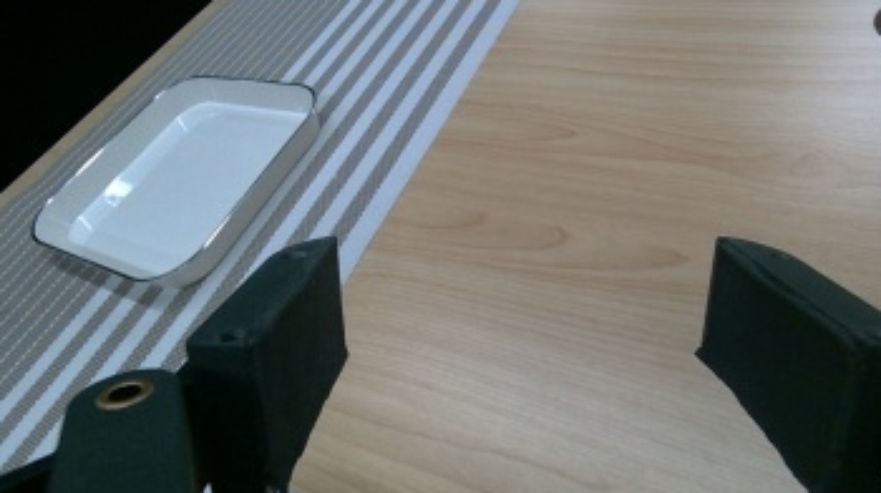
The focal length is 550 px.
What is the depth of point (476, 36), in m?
0.357
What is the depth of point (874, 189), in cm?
21.6
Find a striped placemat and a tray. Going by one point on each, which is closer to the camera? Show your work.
Striped placemat: pixel (56, 325), depth ≈ 29.4 cm
Tray: pixel (149, 215), depth ≈ 33.3 cm
Comparison: 29.4 < 33.3
Answer: striped placemat
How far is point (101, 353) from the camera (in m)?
0.273
